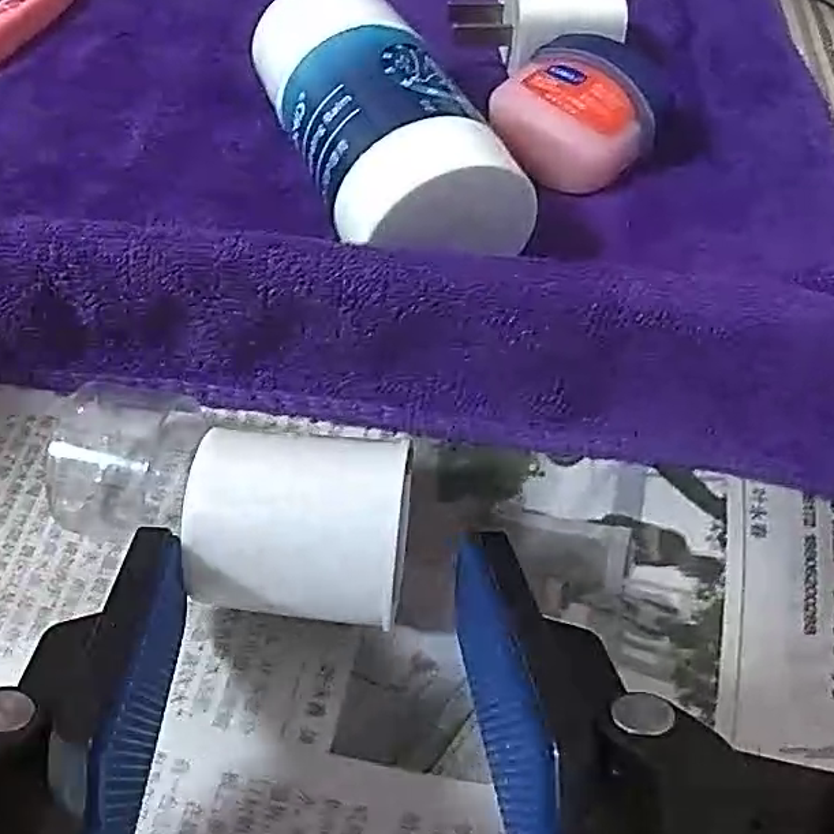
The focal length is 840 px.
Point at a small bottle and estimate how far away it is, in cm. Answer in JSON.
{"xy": [294, 543], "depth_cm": 11.5}
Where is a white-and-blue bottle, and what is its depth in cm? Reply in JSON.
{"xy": [389, 122], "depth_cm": 14.8}
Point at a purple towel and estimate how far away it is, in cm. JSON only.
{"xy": [164, 284], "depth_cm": 13.5}
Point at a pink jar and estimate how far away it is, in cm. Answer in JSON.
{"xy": [575, 113], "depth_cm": 17.1}
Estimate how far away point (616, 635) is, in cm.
12.5
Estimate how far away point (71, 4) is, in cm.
25.4
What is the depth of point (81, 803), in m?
0.069
